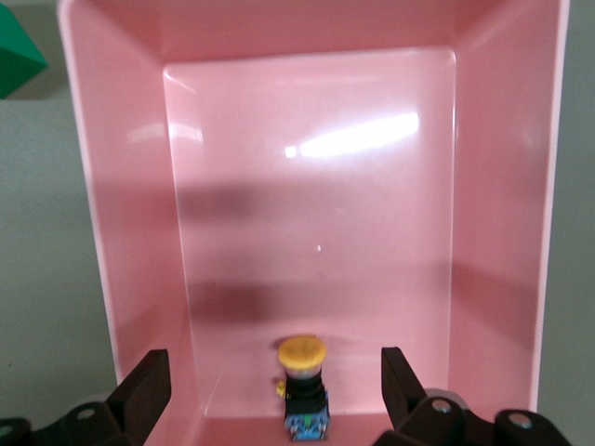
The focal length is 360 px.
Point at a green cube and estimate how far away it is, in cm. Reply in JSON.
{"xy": [18, 60], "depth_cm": 24.9}
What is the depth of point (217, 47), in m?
0.247
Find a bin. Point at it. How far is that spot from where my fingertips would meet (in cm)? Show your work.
Where the fingertips would meet: pixel (276, 355), depth: about 16.4 cm
Bin: pixel (121, 232), depth: about 21.9 cm
Ahead = object depth - fingertip depth = 21.9 - 16.4 = 5.5 cm
Right of the fingertips: about -9.8 cm
Down from the fingertips: about -5.5 cm
Distance = sqrt(ahead^2 + right^2 + down^2) = sqrt(5.5^2 + (-9.8)^2 + (-5.5)^2) = 12.5 cm
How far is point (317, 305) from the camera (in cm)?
30.1
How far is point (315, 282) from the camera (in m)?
0.297
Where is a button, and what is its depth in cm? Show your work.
Location: (304, 383)
Edges: (283, 389), (324, 387)
Size in pixels = sqrt((324 - 283)^2 + (389 - 387)^2) = 41 px
Actual size: about 3.4 cm
Distance = focal length * actual size / size in pixels = 360 * 3.4 / 41 = 29.9 cm
